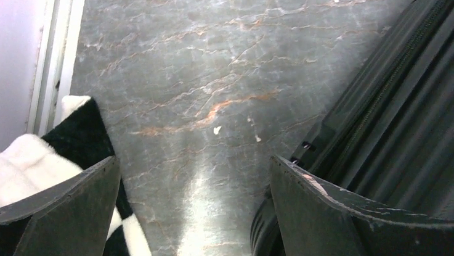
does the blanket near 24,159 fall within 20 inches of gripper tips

yep

